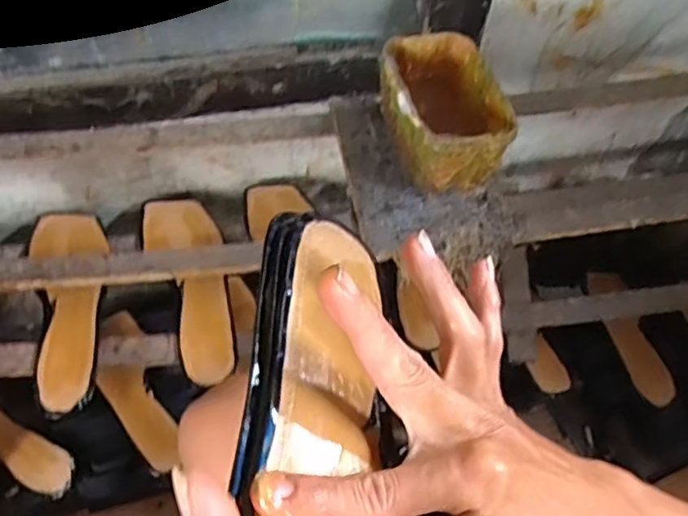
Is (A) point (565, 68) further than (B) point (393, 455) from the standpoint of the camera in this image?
Yes

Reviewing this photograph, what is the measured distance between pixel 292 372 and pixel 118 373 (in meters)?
0.63

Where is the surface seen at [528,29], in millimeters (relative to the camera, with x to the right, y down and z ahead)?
(218, -269, 731)

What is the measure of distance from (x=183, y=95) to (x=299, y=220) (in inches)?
16.36

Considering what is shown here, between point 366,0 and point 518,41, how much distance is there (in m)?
0.19

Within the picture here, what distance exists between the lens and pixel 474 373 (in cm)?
27.0

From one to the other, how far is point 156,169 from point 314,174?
206 mm

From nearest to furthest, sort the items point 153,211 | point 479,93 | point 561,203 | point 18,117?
1. point 479,93
2. point 18,117
3. point 153,211
4. point 561,203

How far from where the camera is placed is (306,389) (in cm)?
26.3

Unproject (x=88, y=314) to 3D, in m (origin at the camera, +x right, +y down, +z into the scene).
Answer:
(-0.271, 0.060, 0.657)

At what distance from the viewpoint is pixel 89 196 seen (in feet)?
2.49

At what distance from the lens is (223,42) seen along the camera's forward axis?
0.67 m

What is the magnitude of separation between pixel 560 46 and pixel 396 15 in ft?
0.72

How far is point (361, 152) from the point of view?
0.60 m

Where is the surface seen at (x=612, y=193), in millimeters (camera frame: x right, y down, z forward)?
(373, -90, 861)

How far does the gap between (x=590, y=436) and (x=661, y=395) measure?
185 mm

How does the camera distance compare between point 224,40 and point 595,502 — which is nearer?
point 595,502

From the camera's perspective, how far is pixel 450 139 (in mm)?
512

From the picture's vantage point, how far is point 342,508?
0.23m

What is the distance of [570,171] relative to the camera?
99.9 cm

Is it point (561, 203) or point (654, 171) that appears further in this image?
point (654, 171)

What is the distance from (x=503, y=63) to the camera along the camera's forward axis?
75.5cm

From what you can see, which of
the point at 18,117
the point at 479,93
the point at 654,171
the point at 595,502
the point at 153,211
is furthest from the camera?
the point at 654,171
